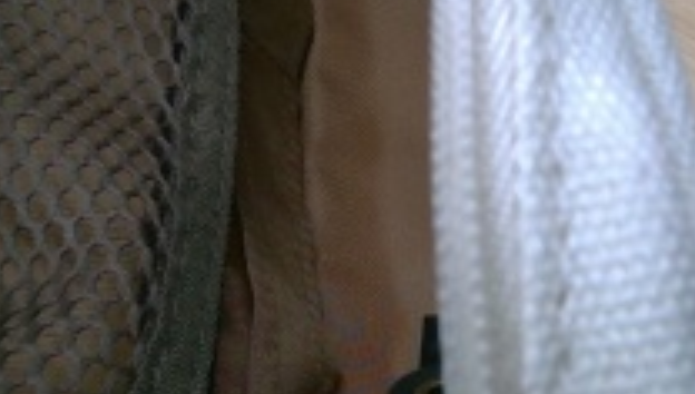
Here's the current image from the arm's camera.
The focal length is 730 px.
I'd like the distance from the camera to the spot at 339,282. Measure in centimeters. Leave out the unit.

14.2

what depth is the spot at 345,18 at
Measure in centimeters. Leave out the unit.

18.1

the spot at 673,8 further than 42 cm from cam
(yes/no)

no

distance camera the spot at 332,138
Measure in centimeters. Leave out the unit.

16.5

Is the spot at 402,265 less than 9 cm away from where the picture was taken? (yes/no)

no

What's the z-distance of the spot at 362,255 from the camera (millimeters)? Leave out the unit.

145

